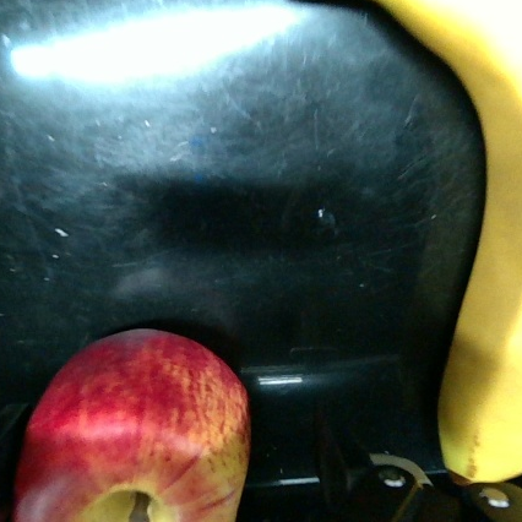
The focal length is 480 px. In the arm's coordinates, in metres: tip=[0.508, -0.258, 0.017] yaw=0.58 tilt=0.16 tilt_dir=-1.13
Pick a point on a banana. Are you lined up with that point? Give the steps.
Banana: at (498, 4)
Where the gripper would land: (176, 412)
Gap right in the picture ~ 0.091 m
Gap up in the picture ~ 0.127 m
Picture right, in the arm's axes = (cos(yaw), sin(yaw)) = (cos(0.58), sin(0.58)) = (0.836, 0.548)
Picture up, in the arm's axes = (-sin(yaw), cos(yaw)) = (-0.548, 0.836)
Move = gap right * picture right + gap up * picture up = 0.091 * (0.836, 0.548) + 0.127 * (-0.548, 0.836) = (0.006, 0.156) m
New position = tip + move = (0.508, -0.258) + (0.006, 0.156) = (0.514, -0.102) m
Length of the move = sqrt(0.006**2 + 0.156**2) = 0.156 m
Lined up (within 0.02 m)? 0.156 >= 0.02, so no
